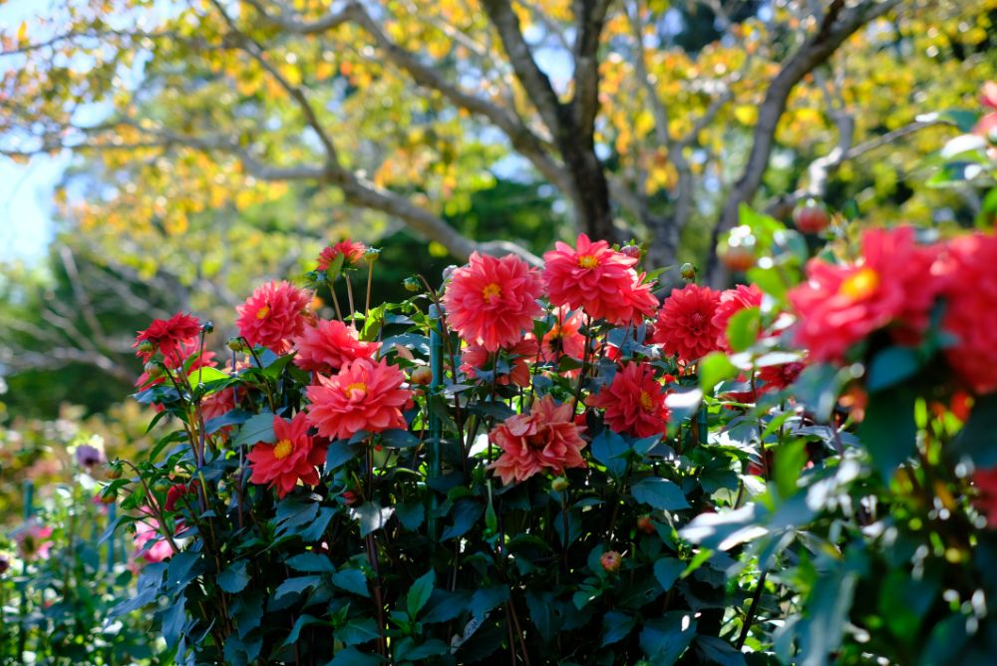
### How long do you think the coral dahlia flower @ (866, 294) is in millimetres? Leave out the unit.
121

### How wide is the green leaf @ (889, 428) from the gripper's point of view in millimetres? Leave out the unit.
44

